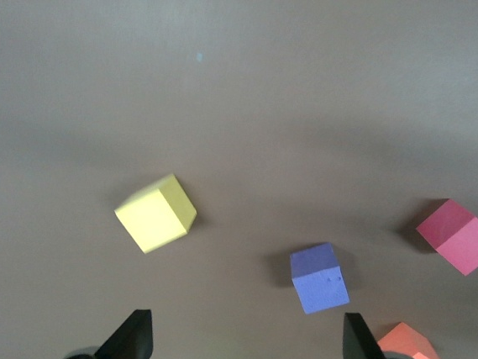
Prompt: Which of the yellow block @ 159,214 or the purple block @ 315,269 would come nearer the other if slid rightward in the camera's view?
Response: the yellow block

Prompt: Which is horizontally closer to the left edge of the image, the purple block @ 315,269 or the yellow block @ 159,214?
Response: the yellow block

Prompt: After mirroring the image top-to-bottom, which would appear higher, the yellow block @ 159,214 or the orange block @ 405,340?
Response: the orange block

